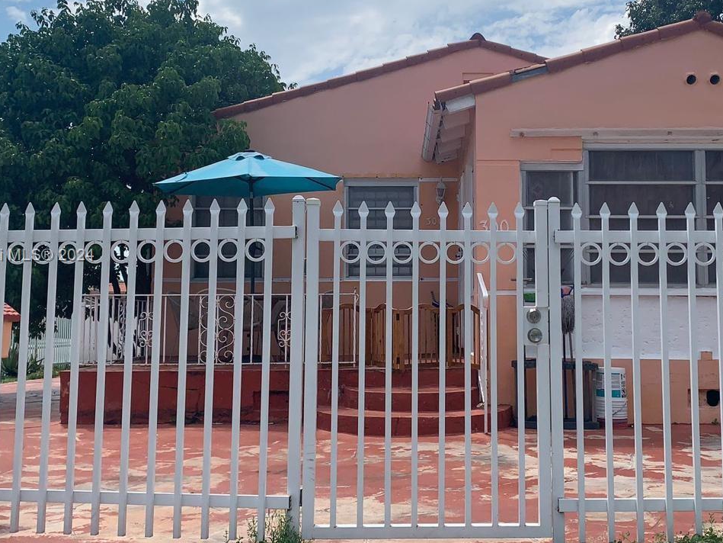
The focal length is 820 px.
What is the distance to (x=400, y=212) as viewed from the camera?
12.6 metres

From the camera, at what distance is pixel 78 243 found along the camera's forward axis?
4.58 meters

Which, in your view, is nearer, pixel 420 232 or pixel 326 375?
pixel 420 232

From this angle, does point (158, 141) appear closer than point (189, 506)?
No

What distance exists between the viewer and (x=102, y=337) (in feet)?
16.1

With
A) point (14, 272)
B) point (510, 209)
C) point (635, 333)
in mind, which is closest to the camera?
point (635, 333)

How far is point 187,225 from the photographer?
14.4ft

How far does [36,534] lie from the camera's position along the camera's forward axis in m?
4.89

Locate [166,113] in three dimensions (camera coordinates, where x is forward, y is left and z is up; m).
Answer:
(12.06, 2.75, 2.26)

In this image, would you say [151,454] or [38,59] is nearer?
[151,454]

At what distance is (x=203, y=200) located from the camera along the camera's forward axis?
41.5ft

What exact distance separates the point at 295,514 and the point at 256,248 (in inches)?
242

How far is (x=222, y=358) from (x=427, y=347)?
8.04ft

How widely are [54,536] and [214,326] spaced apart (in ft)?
5.08

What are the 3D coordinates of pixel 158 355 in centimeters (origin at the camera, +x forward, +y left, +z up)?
(462, 109, -45)

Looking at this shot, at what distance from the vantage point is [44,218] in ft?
38.1

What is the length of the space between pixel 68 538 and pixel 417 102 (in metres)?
9.39

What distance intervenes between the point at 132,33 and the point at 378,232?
31.4 feet

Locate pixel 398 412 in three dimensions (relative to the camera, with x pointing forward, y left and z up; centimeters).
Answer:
(851, -39, -145)

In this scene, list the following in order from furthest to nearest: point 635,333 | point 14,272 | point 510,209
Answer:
point 14,272, point 510,209, point 635,333

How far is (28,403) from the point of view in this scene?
1187 centimetres

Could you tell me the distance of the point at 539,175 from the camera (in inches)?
360

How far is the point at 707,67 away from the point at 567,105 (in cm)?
166
